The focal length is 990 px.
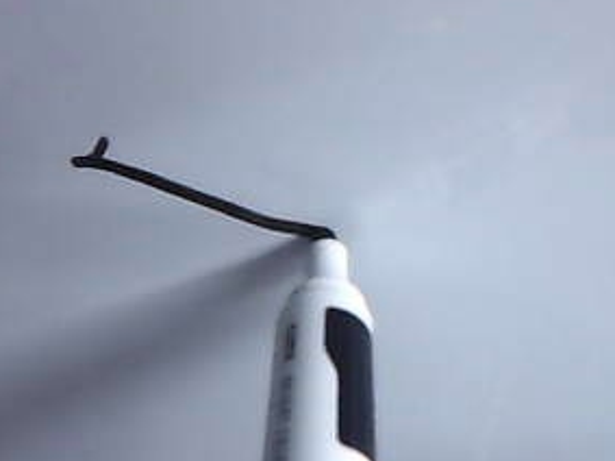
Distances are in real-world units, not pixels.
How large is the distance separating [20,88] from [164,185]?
0.030 meters

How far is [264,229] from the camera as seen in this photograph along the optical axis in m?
0.184

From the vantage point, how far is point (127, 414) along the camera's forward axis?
21.7cm

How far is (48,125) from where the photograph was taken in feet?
0.616

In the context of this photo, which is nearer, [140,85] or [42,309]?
[140,85]

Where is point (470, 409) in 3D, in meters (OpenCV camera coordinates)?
(0.032, 0.035, 0.188)

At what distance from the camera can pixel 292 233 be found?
7.18 inches

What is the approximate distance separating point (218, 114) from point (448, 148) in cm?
4.1

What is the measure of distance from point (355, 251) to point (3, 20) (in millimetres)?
73

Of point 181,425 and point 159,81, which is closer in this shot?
point 159,81

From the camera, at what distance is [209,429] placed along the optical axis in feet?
0.694

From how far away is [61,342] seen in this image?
212 mm

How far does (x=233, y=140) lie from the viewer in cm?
17.7

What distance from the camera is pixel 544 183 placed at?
162 millimetres

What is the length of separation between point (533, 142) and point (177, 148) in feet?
0.209

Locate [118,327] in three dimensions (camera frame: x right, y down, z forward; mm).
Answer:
(-38, 20, 205)

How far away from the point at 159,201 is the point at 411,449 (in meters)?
0.070

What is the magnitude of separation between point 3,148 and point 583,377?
116mm

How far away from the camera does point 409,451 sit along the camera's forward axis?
197 millimetres

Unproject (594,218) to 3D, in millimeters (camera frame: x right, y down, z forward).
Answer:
(48, -2, 162)

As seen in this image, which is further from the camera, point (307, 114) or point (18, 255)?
point (18, 255)
